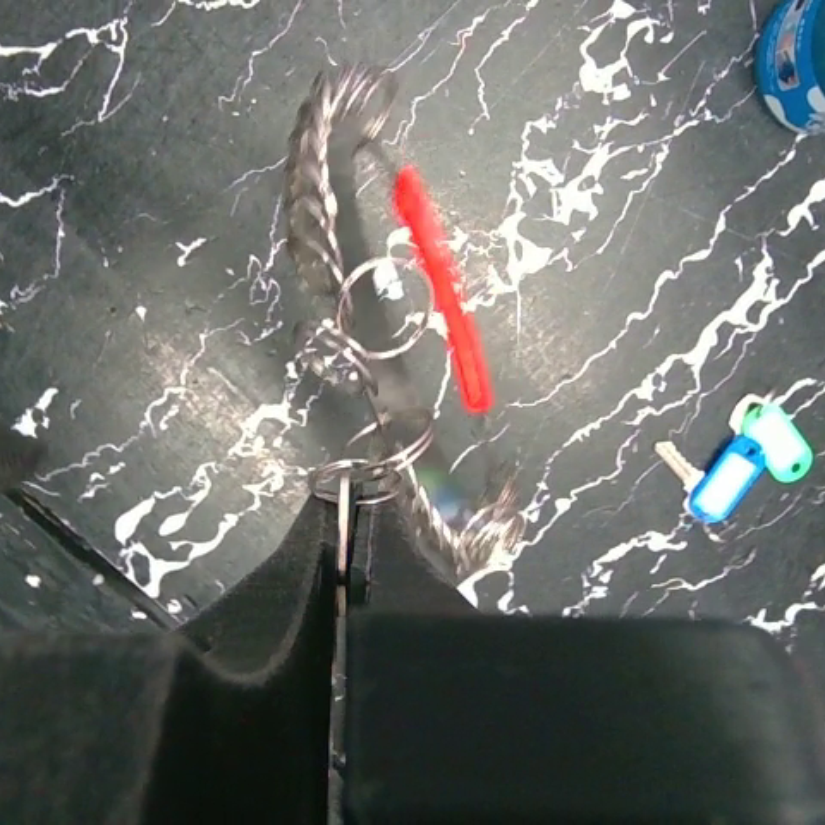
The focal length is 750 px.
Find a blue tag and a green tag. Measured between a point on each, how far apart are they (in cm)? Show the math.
Blue tag: pixel (738, 468), depth ~ 36.9 cm
Green tag: pixel (769, 428), depth ~ 37.0 cm
Difference in the image plane ~ 2.5 cm
Depth difference = 37.0 - 36.9 = 0.1 cm
Total distance = sqrt(difference in the image plane**2 + depth difference**2) = sqrt(2.5**2 + 0.1**2) = 2.5 cm
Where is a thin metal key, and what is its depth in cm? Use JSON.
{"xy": [683, 468], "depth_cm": 37.2}
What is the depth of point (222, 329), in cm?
33.3
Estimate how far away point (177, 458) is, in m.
0.344
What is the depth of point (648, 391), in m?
0.362
